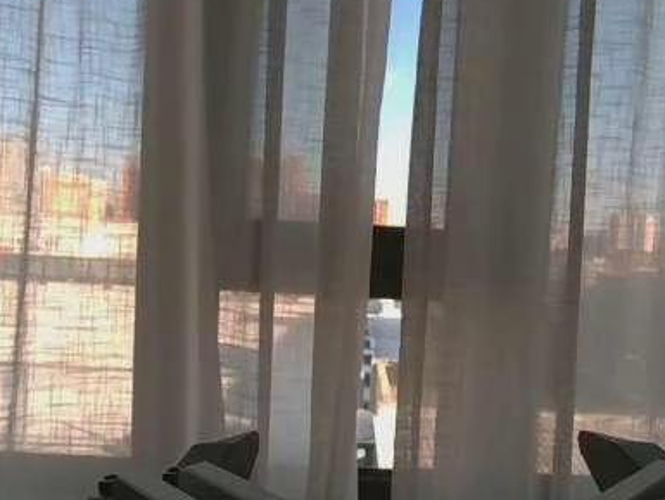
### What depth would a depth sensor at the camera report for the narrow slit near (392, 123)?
Estimated at 1.54 meters.

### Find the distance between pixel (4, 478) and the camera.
It's 1.43 meters away.

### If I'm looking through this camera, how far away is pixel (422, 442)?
Close to 1.45 meters.

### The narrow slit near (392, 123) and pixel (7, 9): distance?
0.86 meters

